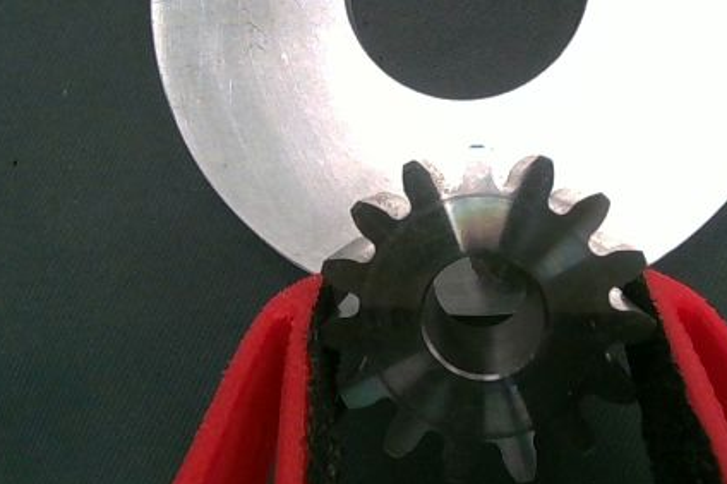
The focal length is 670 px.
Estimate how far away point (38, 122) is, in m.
0.151
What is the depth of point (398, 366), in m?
0.083
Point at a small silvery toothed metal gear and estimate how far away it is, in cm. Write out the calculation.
Pixel: (525, 321)
Edges: (324, 327), (644, 314)
Apparent size = sqrt((644 - 324)**2 + (327 - 314)**2) = 320 px
True size ~ 4.0 cm
Depth = focal length * true size / apparent size = 670 * 4.0 / 320 = 8.4 cm
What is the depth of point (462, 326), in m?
0.096
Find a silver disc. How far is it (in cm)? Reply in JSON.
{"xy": [659, 108], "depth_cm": 12.9}
